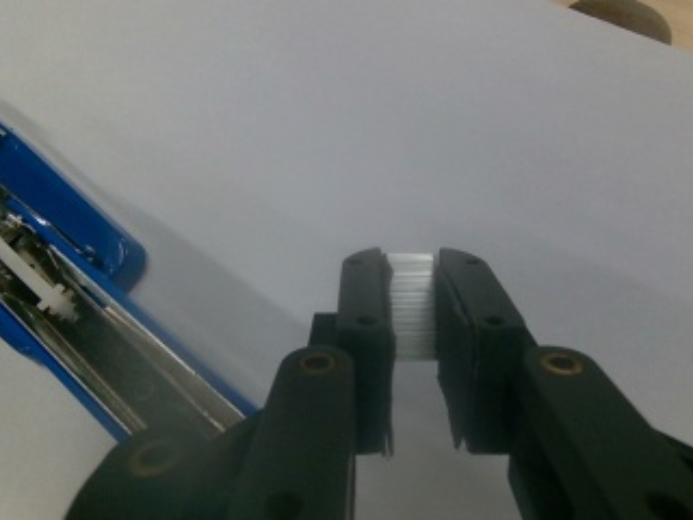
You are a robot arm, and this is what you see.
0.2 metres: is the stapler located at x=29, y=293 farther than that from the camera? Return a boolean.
False

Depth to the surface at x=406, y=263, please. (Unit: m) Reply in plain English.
The surface at x=406, y=263 sits about 0.105 metres away.

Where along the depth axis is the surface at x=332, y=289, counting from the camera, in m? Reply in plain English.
Roughly 0.155 metres from the viewpoint.

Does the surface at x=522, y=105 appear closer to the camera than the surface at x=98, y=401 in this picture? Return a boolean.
False

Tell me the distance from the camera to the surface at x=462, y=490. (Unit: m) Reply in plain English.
It's 0.126 metres away.

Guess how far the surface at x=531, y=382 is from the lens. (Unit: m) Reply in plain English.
Roughly 0.065 metres from the viewpoint.

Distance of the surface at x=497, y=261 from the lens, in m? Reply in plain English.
The surface at x=497, y=261 sits about 0.149 metres away.

